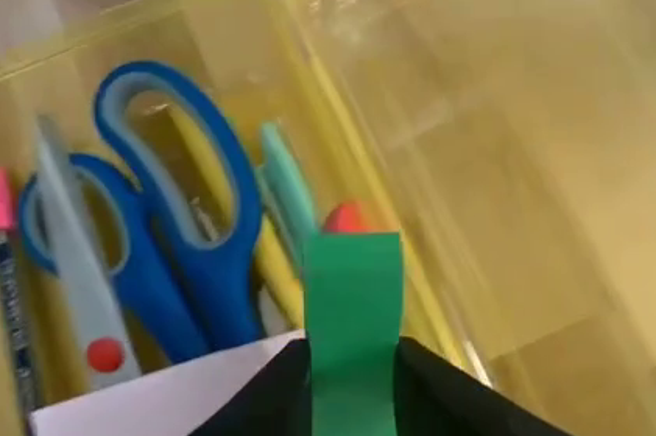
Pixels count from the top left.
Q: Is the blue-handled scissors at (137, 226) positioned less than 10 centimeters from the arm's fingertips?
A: Yes.
